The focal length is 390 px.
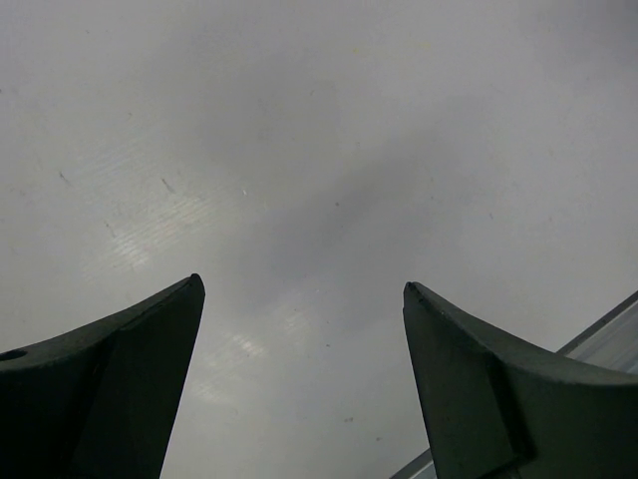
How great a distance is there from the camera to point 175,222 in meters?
0.363

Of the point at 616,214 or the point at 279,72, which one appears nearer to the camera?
the point at 279,72

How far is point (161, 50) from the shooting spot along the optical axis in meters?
0.351

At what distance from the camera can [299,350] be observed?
1.290ft

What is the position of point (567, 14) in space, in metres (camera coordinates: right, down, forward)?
(0.274, -0.249, 0.423)

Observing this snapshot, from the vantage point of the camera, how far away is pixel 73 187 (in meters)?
0.345

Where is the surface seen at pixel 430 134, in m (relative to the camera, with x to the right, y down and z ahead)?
(0.117, -0.112, 0.403)

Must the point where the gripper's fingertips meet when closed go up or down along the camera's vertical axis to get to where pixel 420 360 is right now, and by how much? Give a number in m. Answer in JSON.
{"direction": "down", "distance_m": 0.021}

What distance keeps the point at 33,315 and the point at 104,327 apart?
0.326m

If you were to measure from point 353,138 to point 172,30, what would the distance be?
193 mm

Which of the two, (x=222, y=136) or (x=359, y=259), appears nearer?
(x=222, y=136)

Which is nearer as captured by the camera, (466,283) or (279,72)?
(279,72)

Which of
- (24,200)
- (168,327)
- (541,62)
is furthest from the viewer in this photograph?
(541,62)

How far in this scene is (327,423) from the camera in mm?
404

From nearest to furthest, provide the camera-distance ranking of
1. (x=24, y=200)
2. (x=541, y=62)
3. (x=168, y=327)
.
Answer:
(x=168, y=327)
(x=24, y=200)
(x=541, y=62)

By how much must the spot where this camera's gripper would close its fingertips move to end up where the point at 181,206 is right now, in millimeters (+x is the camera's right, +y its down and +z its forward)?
(-121, -51, 214)

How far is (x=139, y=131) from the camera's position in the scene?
35.2 centimetres

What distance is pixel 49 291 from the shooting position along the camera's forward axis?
34.7cm

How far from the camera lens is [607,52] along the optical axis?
0.435 metres

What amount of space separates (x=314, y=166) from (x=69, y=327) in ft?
0.893

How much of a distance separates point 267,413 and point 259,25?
1.239 ft

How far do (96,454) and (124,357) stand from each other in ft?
0.066

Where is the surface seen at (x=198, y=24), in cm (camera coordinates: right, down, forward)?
(-10.9, -20.0, 35.5)

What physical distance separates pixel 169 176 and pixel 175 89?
0.079 metres

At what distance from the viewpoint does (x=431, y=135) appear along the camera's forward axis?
0.403 meters

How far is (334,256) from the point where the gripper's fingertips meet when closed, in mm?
245

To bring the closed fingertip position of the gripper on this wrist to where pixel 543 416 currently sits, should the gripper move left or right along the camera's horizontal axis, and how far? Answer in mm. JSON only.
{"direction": "right", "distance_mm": 40}
